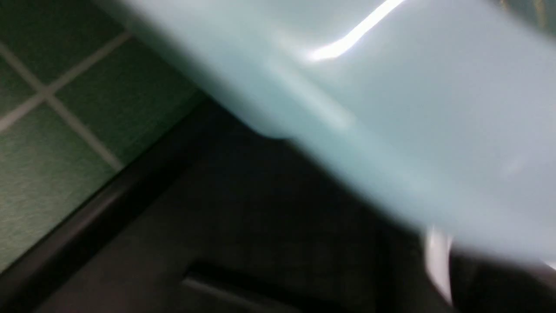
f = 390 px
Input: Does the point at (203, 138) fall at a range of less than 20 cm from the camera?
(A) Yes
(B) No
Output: (A)
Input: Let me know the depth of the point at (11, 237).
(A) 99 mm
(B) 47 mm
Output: (A)
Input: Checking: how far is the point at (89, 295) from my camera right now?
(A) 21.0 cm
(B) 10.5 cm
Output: (B)
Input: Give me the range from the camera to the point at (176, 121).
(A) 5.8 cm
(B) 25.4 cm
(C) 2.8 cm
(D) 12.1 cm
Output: (D)
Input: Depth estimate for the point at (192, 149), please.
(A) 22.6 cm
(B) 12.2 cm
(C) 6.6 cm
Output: (B)
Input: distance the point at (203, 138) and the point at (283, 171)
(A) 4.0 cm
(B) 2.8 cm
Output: (B)
